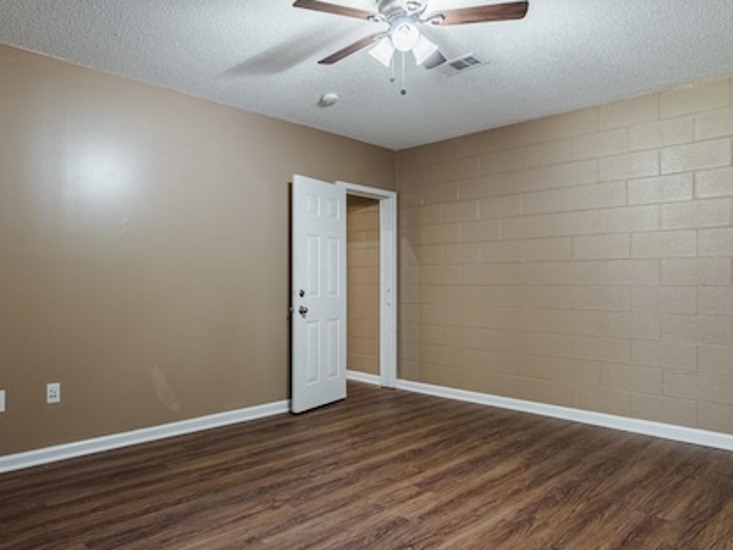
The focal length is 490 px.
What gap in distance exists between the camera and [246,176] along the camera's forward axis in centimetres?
414

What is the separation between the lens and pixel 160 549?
2057mm

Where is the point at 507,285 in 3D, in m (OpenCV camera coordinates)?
(1.30, 0.10, 4.89)

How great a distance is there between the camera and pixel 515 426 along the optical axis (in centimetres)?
424

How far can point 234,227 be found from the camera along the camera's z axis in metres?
4.05

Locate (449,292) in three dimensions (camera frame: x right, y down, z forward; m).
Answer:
(0.82, 0.18, 5.25)

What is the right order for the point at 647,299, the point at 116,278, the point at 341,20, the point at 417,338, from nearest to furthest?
the point at 341,20
the point at 116,278
the point at 647,299
the point at 417,338

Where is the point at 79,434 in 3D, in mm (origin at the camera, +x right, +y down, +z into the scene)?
(-1951, 1087, 3064)

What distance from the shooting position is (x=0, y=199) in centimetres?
274

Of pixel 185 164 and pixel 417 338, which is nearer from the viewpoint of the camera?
pixel 185 164

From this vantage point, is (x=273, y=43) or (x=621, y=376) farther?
(x=621, y=376)

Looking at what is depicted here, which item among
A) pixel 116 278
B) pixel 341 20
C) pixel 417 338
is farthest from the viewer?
pixel 417 338

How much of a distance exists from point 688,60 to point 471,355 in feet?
9.50

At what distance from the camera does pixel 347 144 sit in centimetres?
508

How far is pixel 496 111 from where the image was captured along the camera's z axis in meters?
4.45

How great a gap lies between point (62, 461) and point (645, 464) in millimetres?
3807

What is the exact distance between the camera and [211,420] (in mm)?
3805

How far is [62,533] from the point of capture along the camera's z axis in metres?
2.11

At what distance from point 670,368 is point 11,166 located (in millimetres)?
4906

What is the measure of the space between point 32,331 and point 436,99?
136 inches

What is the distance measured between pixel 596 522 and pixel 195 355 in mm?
2795

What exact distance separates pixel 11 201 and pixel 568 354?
14.7 feet

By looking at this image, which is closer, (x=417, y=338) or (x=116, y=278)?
(x=116, y=278)
